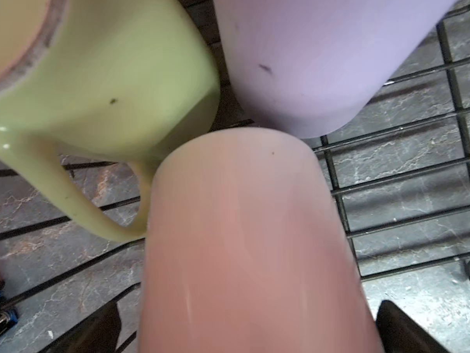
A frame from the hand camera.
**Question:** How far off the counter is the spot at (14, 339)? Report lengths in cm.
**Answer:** 0.0 cm

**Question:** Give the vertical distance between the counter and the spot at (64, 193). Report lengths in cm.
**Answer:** 10.2 cm

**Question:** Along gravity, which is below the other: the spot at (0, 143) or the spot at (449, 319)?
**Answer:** The spot at (449, 319)

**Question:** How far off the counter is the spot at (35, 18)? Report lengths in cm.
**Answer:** 12.7 cm

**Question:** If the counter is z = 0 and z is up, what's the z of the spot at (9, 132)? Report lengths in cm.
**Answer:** 11.4 cm

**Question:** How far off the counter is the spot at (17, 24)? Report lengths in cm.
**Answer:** 12.7 cm

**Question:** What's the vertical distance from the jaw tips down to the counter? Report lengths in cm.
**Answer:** 9.0 cm

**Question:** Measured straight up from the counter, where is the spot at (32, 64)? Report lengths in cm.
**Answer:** 12.4 cm

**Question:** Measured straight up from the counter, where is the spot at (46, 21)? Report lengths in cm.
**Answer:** 12.7 cm

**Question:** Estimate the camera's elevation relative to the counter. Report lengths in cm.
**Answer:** 18.3 cm

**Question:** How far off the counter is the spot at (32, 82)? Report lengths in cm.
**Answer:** 12.2 cm

